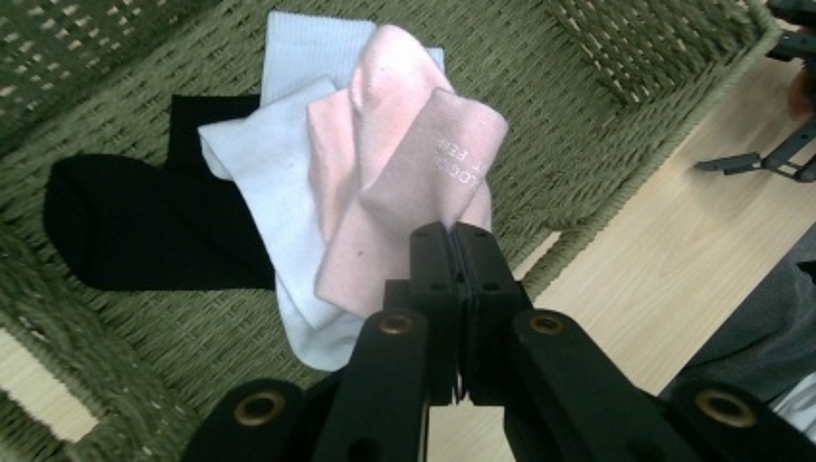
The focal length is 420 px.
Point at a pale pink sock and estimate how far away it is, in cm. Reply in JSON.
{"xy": [420, 193], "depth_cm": 13.7}
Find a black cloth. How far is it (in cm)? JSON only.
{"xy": [151, 230], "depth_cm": 24.2}
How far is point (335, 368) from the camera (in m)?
0.246
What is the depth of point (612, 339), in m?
0.325
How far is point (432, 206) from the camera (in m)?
0.135
